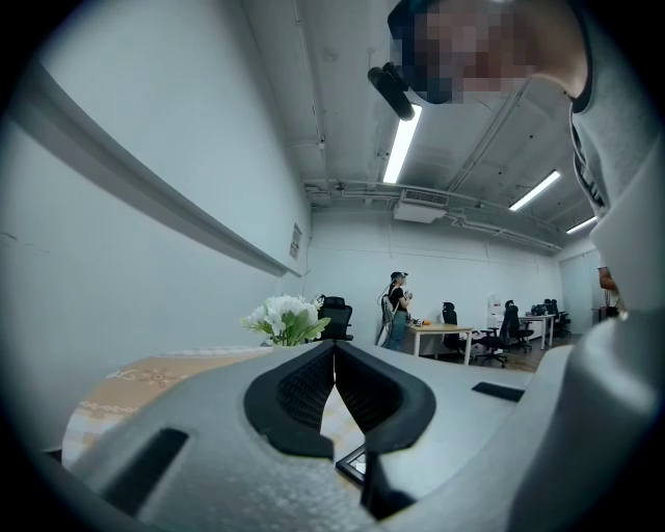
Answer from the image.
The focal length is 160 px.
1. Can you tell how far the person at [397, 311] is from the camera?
approx. 2.17m
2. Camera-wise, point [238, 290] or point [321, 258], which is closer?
point [238, 290]
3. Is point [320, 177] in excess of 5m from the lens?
no
